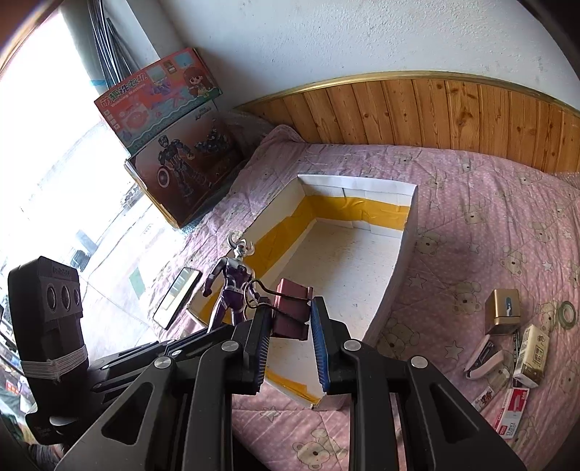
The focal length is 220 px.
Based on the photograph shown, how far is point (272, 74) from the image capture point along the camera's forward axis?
61.5 cm

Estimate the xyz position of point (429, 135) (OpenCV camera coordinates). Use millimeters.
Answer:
(399, -315, 489)

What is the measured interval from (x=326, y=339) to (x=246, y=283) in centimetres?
10.5

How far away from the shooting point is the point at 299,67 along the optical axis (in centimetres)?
54.5

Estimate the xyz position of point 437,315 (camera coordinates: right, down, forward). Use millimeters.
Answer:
(211, 100, 258)

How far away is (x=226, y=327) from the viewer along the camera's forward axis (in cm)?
14.7

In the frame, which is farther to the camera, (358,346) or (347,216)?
(347,216)

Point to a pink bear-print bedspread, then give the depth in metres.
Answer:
(471,203), 0.344 metres

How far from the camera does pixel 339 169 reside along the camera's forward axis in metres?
0.597

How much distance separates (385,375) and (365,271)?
311 millimetres

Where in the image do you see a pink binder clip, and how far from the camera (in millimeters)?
(292, 313), 115 millimeters

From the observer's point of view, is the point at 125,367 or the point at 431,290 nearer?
the point at 125,367

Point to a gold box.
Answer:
(502,312)

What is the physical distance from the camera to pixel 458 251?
30.0 cm

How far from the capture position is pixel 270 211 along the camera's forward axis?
37.5cm

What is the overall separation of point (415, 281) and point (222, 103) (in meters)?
0.984

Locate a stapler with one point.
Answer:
[484, 359]

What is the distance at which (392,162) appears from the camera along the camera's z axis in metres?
0.530

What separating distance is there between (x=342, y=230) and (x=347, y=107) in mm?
431

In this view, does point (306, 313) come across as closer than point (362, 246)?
Yes

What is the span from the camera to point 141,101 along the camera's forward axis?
21.61 inches
